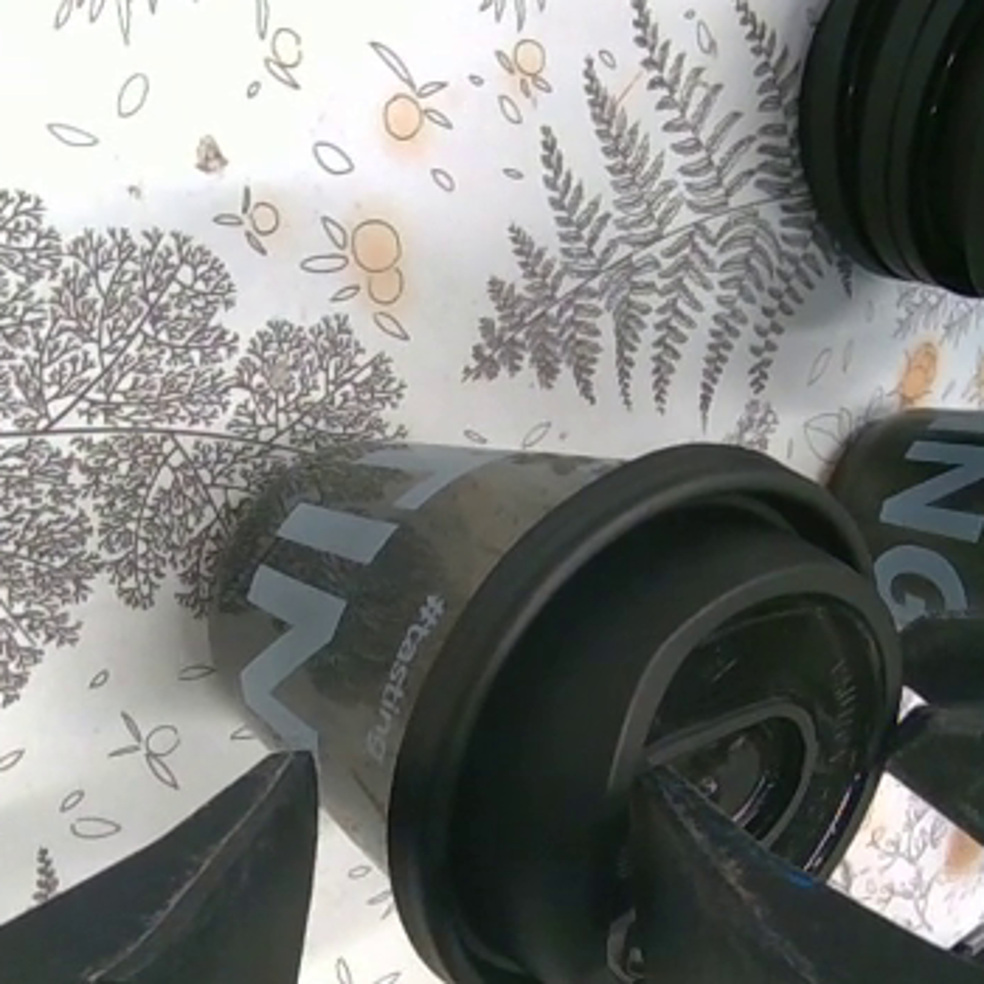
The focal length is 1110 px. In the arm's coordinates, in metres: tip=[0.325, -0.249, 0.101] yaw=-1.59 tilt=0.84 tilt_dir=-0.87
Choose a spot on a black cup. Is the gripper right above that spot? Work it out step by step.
Black cup: at (493, 633)
Going straight down, the gripper lands at: (465, 784)
Gap right in the image ~ -0.002 m
Gap up in the image ~ 0.024 m
Image right, in the arm's axes = (cos(yaw), sin(yaw)) = (cos(-1.59), sin(-1.59)) = (-0.019, -1.000)
Image up, in the arm's axes = (-sin(yaw), cos(yaw)) = (1.000, -0.019)
Move = gap right * image right + gap up * image up = -0.002 * (-0.019, -1.000) + 0.024 * (1.000, -0.019) = (0.024, 0.002) m
Target = tip + move = (0.325, -0.249) + (0.024, 0.002) = (0.349, -0.247) m
Length of the move = sqrt(0.024**2 + 0.002**2) = 0.024 m
Lined up (within 0.02 m)? 0.024 >= 0.02, so no
